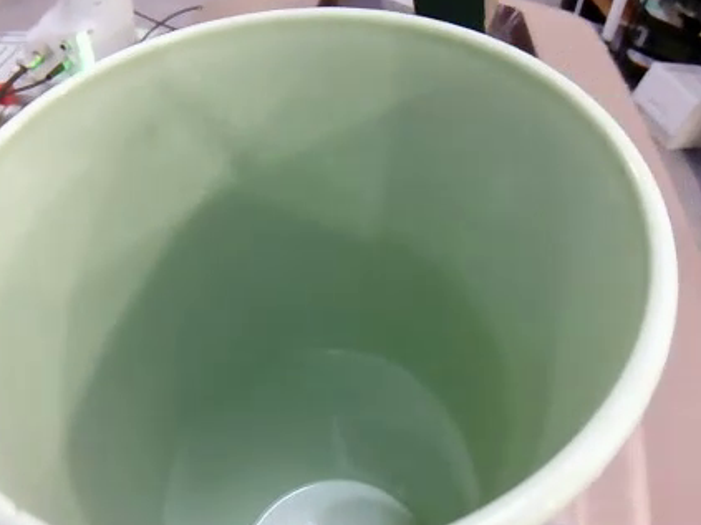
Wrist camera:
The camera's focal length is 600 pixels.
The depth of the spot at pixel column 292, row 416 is 16.3cm.
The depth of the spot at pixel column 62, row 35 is 78.1cm.
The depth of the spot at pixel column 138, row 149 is 11.5cm.
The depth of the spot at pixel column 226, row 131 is 12.3cm.
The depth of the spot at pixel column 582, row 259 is 9.3cm.
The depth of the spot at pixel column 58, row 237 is 10.5cm.
